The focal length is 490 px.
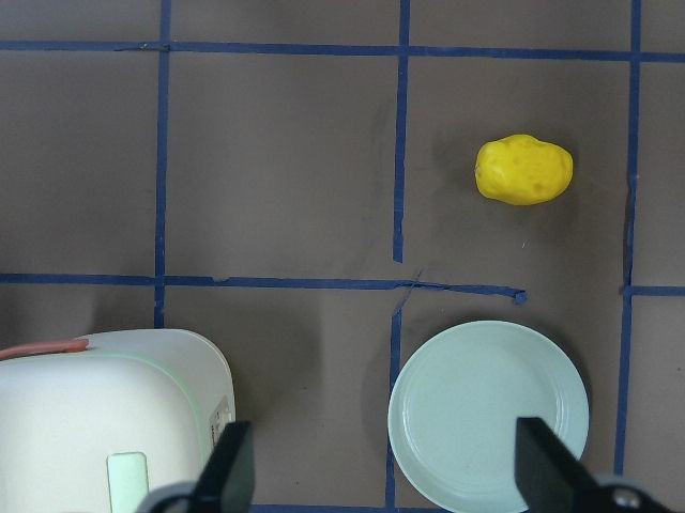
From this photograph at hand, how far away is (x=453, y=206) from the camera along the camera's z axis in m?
0.505

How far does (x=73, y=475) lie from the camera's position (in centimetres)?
32.7

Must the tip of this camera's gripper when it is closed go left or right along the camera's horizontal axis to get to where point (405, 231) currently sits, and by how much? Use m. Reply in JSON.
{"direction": "right", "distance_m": 0.047}

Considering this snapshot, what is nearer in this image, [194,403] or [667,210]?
[194,403]

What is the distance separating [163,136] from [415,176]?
26.0 cm

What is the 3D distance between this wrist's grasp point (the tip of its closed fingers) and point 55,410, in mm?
268

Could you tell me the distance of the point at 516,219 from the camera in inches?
19.89

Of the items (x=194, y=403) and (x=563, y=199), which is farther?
(x=563, y=199)

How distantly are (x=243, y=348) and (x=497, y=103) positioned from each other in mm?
361

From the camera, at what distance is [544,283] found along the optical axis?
507mm

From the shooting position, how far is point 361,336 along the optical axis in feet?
1.672

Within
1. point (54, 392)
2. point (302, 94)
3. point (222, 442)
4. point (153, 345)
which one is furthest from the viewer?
point (302, 94)

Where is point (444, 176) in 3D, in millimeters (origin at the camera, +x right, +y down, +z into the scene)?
(97, -78, 504)

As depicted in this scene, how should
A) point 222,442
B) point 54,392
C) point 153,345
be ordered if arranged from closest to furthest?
point 222,442, point 54,392, point 153,345

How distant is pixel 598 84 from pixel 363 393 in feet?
1.302

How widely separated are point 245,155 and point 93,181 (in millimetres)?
158

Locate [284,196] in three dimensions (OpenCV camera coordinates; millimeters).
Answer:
(-66, -58, 505)

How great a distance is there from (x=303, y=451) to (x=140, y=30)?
18.22 inches

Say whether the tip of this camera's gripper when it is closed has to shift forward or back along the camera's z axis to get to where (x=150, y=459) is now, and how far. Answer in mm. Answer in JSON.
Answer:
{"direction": "forward", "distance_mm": 169}

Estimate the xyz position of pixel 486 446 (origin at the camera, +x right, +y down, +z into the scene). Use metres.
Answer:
(0.140, 0.197, 0.504)

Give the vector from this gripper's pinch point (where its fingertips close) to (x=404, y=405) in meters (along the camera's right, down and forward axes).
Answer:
(0.044, 0.093, 0.337)

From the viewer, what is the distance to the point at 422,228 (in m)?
0.506

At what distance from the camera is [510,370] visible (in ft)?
1.641

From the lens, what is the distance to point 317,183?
0.505 m

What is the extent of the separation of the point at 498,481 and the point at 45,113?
59.5 centimetres

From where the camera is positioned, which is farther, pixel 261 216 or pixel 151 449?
pixel 261 216

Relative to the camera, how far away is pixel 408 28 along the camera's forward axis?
0.500 meters
